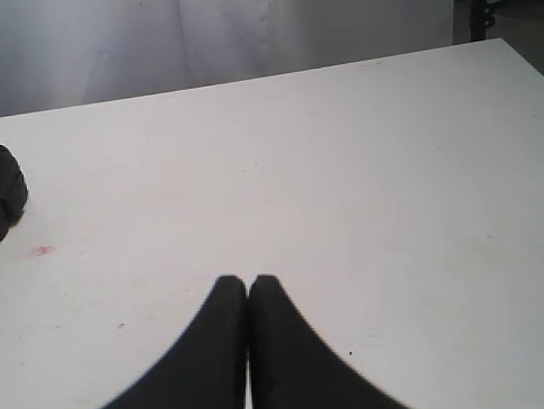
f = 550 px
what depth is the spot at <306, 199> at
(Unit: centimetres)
Approx. 47.4 centimetres
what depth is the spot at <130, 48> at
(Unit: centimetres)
Approx. 88.3 centimetres
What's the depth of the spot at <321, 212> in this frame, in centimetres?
Approx. 45.5 centimetres
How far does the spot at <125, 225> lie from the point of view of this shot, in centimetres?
Approx. 47.4 centimetres
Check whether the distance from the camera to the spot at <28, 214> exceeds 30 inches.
No
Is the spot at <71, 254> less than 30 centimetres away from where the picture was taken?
No
